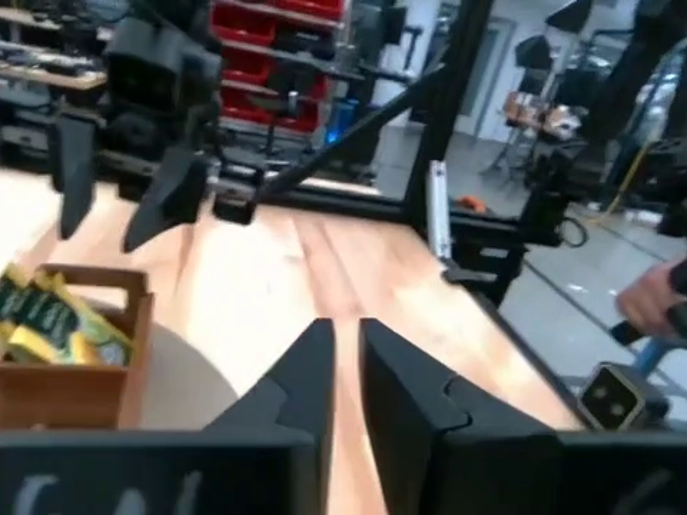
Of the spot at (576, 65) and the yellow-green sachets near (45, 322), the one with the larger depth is the spot at (576, 65).
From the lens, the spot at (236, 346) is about 36.3 cm away.
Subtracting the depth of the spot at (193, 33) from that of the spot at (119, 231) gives 16.7 cm.
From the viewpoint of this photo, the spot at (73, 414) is 24.2 cm away.
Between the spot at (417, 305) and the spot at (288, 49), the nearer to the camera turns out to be the spot at (417, 305).
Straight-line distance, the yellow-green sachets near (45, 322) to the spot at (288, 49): 390.4 cm.
